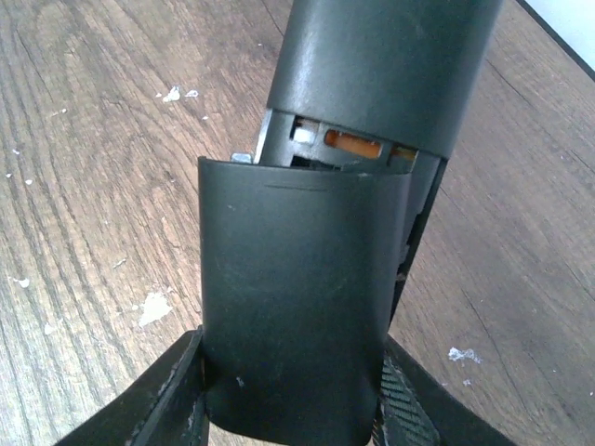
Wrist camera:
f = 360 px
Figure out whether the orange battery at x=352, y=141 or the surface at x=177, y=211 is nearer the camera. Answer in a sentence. Between the surface at x=177, y=211 and the orange battery at x=352, y=141, the one closer to the camera is the orange battery at x=352, y=141.
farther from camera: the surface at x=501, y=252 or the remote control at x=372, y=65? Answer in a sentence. Looking at the surface at x=501, y=252 and the remote control at x=372, y=65, the one further back is the surface at x=501, y=252.
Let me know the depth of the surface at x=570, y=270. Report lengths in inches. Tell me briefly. The camera depth at the surface at x=570, y=270 is 10.5 inches.
